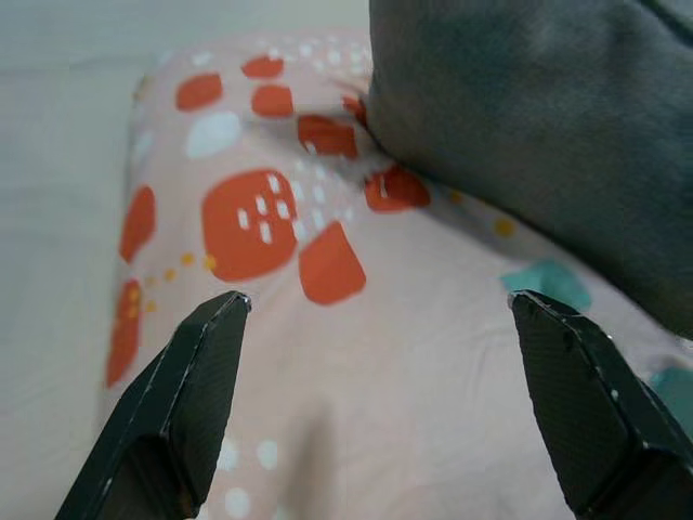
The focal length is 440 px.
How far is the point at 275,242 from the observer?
0.868 ft

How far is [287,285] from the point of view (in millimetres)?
249

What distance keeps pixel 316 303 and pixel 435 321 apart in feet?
0.226

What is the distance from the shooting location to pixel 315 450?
21.1cm

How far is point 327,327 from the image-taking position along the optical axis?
239 mm

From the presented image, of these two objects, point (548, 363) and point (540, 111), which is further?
point (540, 111)

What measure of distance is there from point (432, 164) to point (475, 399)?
0.511 feet

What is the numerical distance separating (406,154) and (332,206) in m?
0.073

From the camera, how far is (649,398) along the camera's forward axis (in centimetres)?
7.0

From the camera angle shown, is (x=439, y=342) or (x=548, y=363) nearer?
(x=548, y=363)

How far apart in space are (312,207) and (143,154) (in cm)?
15.3

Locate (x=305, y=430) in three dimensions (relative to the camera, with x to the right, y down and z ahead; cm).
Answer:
(-2.1, 8.4, 21.4)

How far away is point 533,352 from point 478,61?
174 millimetres

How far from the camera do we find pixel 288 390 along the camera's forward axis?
22.1 centimetres

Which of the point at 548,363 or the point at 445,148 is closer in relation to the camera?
the point at 548,363

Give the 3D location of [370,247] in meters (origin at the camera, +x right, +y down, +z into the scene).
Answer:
(0.013, -0.007, 0.269)

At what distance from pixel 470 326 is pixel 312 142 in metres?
0.174

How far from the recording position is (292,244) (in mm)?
264

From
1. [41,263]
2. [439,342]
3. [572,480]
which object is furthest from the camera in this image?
[41,263]

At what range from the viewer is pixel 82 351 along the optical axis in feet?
1.212

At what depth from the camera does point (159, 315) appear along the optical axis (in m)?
0.249

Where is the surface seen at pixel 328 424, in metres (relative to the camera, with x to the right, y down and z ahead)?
(-0.010, 0.082, 0.217)

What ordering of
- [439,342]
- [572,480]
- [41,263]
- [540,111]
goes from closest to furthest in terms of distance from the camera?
[572,480] → [540,111] → [439,342] → [41,263]
